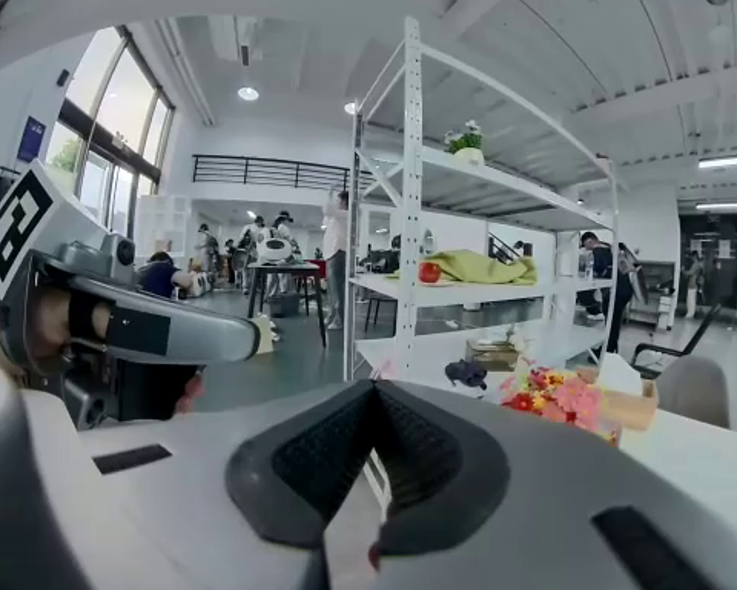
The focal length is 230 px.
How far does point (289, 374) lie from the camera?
165.1 cm

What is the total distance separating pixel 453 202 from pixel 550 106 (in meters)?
2.13

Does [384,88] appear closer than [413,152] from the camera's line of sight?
No

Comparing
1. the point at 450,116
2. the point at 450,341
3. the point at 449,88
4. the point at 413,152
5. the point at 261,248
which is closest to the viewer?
the point at 413,152

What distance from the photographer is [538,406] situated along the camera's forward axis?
246mm

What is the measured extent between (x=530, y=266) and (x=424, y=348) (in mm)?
656

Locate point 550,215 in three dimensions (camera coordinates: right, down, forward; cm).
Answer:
(112.4, -46.1, 116.2)

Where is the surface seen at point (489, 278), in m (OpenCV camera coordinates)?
(0.491, -0.059, 0.886)

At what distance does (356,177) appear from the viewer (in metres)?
1.08

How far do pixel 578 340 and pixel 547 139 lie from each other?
4.427ft

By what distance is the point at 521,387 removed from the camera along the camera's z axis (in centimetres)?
29.2

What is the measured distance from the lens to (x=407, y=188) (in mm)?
593

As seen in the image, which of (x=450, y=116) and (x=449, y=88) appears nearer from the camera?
(x=449, y=88)

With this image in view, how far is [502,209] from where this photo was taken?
3.854 ft

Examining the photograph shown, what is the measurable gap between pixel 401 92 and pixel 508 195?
2.161 feet

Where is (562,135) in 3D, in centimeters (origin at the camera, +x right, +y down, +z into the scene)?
(107.6, -84.3, 87.3)

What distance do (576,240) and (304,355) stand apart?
264.4 cm

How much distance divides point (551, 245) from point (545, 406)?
88.73 inches

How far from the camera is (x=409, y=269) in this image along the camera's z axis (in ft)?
2.04

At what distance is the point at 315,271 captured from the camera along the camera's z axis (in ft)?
6.69

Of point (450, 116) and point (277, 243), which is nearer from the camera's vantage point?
point (450, 116)

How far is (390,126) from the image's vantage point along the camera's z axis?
3.555 feet

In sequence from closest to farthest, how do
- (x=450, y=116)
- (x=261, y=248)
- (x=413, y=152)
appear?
(x=413, y=152) < (x=450, y=116) < (x=261, y=248)
